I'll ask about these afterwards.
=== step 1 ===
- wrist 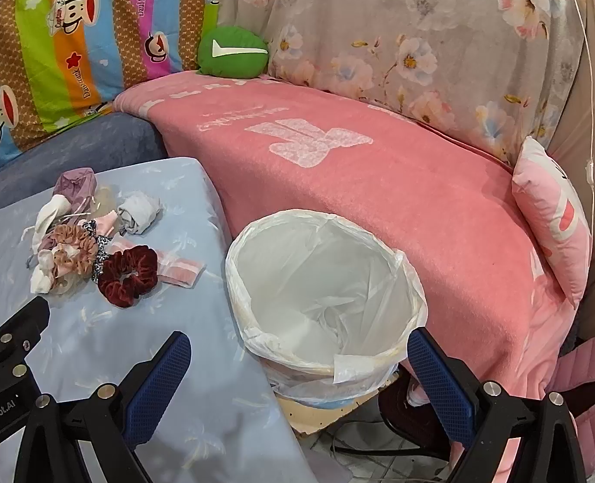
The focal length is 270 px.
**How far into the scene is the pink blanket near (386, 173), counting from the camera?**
495mm.

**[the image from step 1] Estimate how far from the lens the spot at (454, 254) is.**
353mm.

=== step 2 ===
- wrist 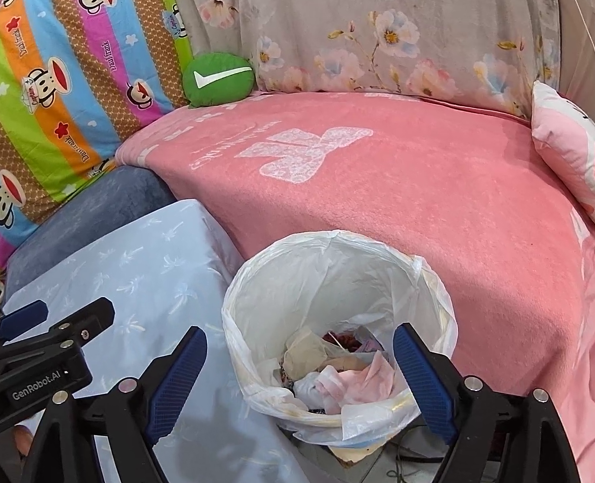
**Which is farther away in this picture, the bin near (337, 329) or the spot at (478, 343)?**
The bin near (337, 329).

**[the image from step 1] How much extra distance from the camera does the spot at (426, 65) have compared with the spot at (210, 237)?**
314mm.

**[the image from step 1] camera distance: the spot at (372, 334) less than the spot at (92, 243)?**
No.

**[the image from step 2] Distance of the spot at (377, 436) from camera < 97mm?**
No.

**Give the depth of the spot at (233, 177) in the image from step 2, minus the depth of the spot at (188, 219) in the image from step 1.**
94mm.

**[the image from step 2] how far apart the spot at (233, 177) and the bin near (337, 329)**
344mm.

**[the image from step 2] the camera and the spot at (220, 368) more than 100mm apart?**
Yes.

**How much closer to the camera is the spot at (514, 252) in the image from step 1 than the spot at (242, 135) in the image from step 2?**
282mm.

